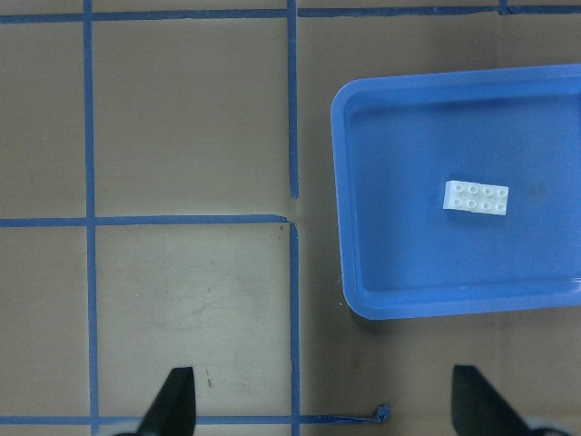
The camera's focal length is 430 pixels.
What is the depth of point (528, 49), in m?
0.466
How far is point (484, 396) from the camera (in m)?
0.114
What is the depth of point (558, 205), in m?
0.487
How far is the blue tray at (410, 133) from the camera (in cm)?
46.0
